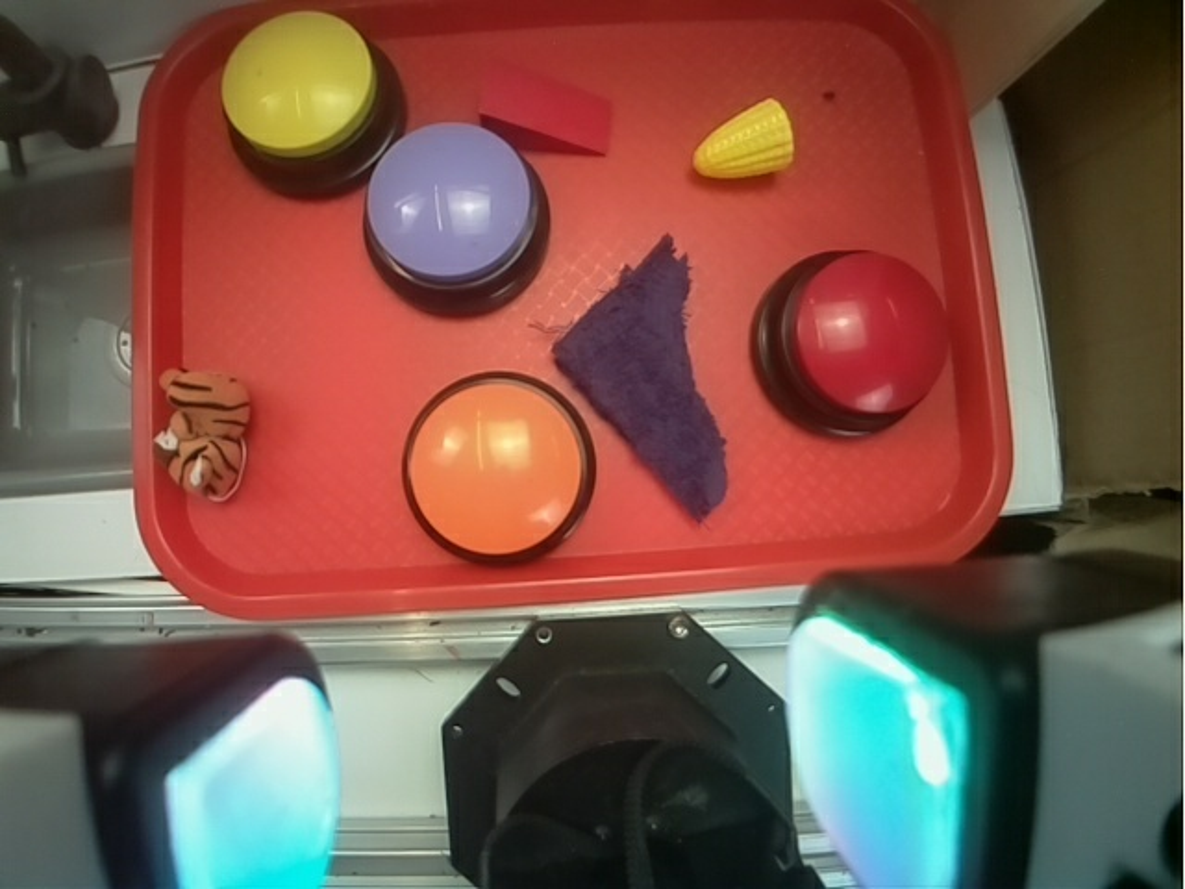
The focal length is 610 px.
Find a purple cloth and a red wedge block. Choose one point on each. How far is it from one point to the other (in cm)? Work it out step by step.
Purple cloth: pixel (648, 371), depth ~ 28.2 cm
Red wedge block: pixel (547, 112), depth ~ 29.3 cm
Offset in the image plane ~ 13.7 cm
Depth offset = 29.3 - 28.2 = 1.1 cm
Distance = sqrt(offset in the image plane**2 + depth offset**2) = sqrt(13.7**2 + 1.1**2) = 13.7 cm
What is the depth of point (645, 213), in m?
0.298
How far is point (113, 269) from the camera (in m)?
0.291
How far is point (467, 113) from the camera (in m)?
0.299
